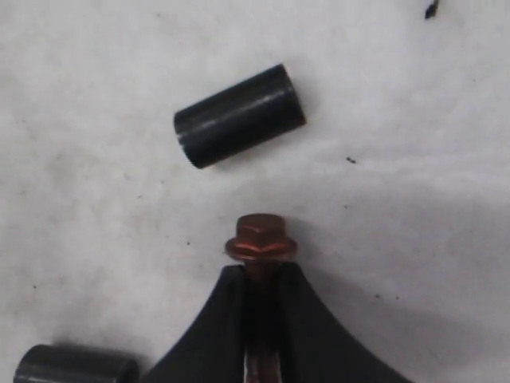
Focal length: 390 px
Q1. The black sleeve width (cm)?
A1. 1.7cm.

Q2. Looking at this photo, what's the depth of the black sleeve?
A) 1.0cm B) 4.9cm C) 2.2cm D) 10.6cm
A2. D

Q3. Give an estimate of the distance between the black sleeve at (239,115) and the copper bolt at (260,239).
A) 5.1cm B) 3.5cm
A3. B

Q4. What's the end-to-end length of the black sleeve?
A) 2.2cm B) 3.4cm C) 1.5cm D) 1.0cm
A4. B

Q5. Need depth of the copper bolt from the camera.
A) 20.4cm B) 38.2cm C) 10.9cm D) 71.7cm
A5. C

